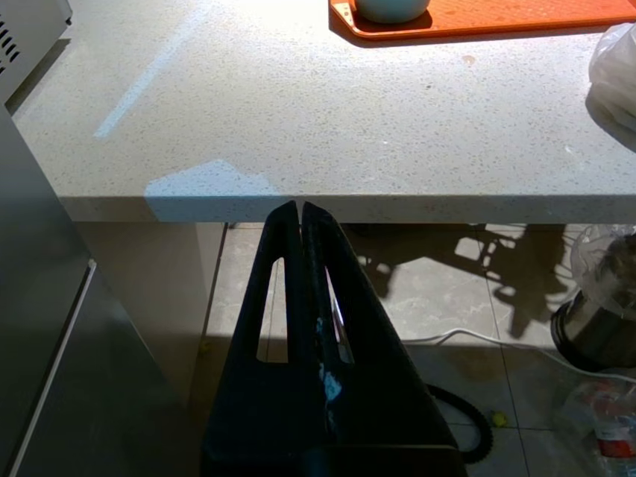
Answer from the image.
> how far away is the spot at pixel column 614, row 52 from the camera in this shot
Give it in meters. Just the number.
0.486
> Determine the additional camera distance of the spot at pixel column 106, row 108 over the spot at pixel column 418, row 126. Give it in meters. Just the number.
0.084
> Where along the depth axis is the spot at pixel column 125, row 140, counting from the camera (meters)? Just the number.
0.570
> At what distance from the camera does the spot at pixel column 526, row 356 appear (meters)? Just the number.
1.218
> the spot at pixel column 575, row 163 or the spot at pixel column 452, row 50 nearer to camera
spot at pixel column 575, row 163
